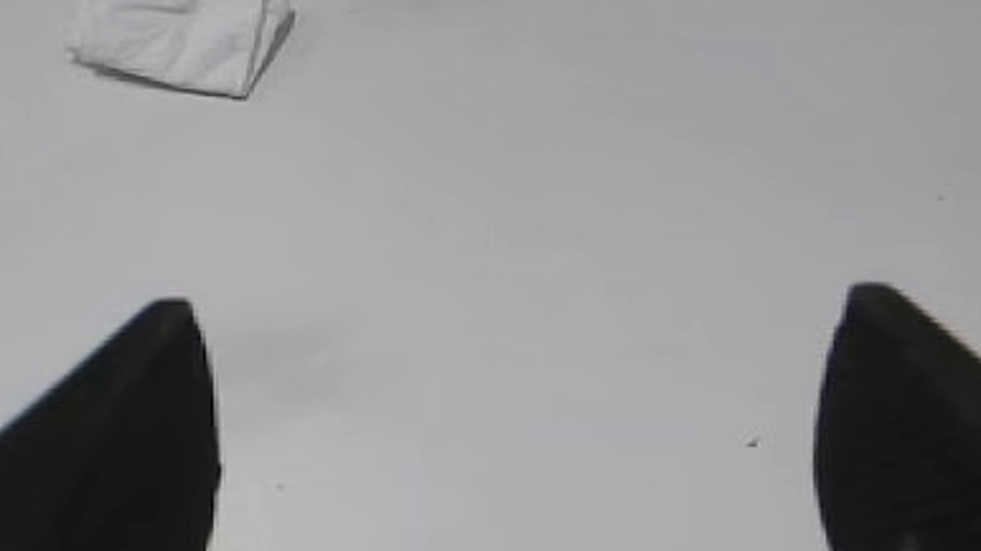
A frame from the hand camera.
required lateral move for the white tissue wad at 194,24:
left
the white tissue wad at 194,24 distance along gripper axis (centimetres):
30.6
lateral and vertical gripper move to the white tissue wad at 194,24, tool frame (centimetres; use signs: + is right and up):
[-10.7, -6.8]
